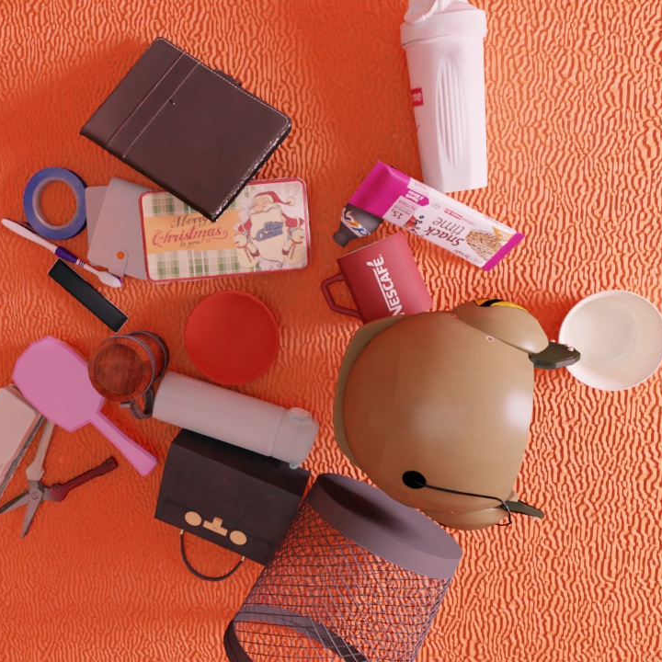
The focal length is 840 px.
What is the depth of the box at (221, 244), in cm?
103.5
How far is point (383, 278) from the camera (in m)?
0.973
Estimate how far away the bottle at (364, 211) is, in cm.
101.6
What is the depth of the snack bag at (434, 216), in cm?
97.7
